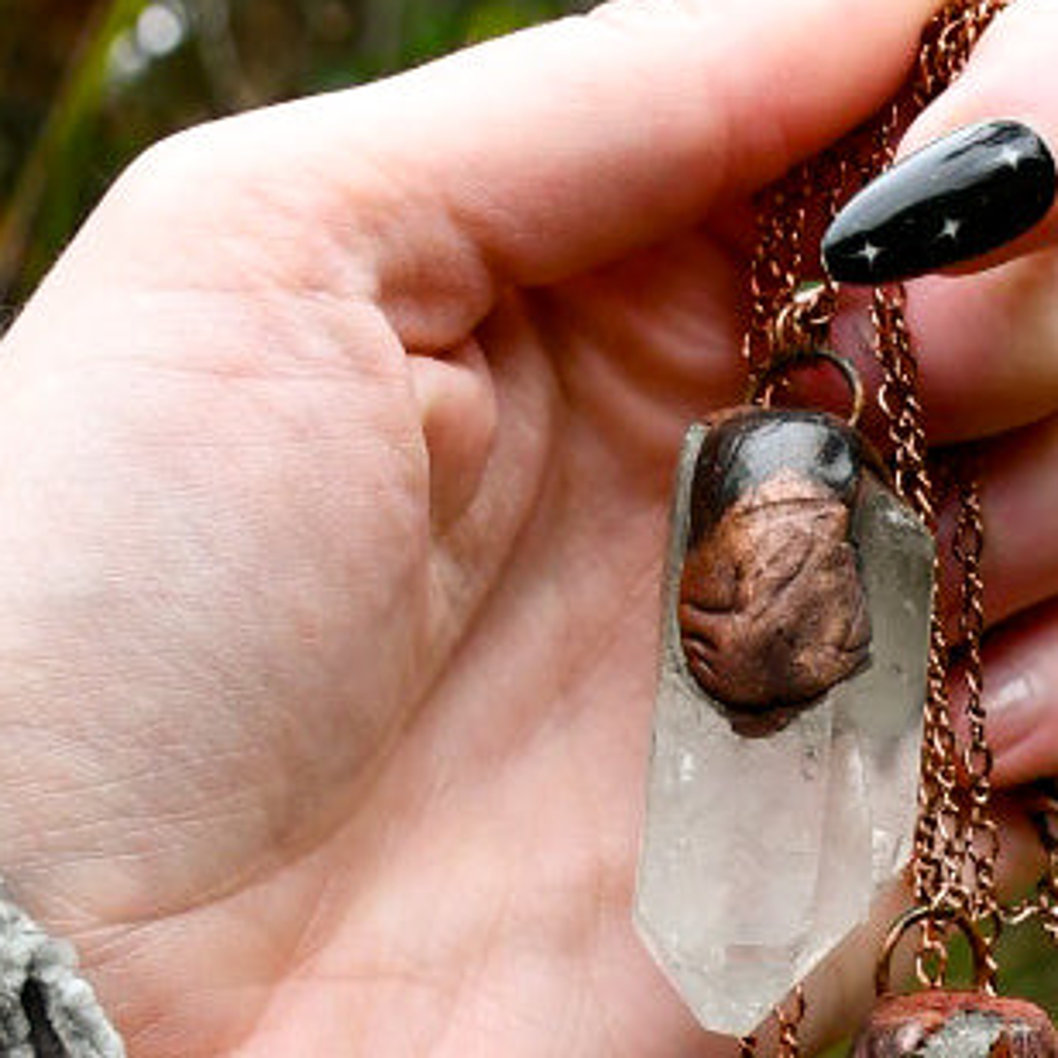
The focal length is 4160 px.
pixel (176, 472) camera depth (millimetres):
380
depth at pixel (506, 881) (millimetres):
417
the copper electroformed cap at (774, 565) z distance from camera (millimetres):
351
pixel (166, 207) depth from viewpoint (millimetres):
384
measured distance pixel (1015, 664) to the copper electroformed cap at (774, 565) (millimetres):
70
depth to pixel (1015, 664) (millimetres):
418
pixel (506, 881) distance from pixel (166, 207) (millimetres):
75
